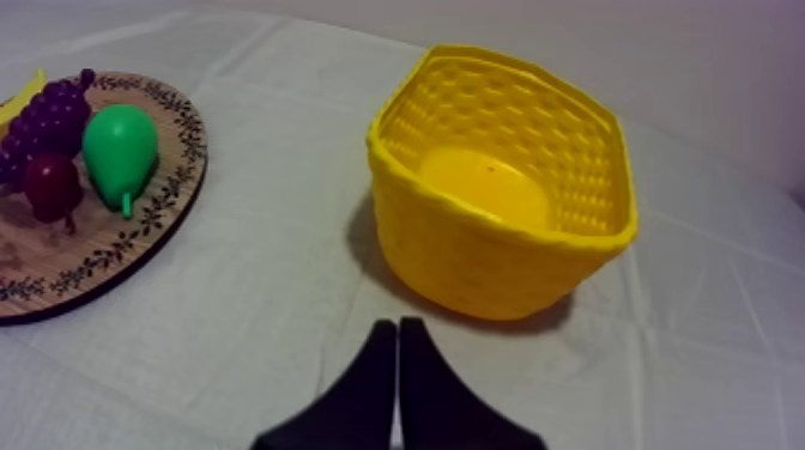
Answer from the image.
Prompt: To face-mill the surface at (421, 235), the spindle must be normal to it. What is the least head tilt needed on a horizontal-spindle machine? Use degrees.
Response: 11°

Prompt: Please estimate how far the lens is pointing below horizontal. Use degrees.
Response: 45°

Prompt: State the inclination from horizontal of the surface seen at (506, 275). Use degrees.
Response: 81°

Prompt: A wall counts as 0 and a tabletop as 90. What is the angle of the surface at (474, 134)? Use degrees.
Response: 14°

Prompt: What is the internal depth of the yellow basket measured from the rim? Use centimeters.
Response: 10.7 centimeters

